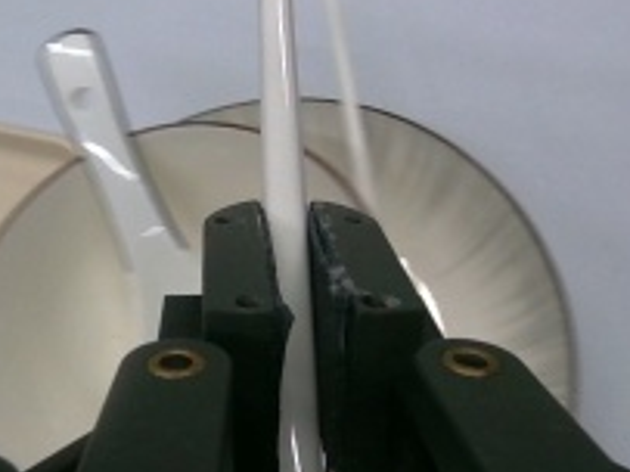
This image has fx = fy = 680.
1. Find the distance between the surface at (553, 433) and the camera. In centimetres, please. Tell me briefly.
The surface at (553, 433) appears at a camera distance of 7 centimetres.
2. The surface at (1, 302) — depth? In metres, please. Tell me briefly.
The surface at (1, 302) sits 0.18 metres from the camera.
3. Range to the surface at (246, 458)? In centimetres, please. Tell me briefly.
The range from the camera to the surface at (246, 458) is 8 centimetres.
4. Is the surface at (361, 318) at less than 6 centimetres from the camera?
No.
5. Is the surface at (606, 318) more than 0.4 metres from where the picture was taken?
No.
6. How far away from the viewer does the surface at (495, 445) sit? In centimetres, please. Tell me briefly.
The surface at (495, 445) has a depth from the camera of 6 centimetres.
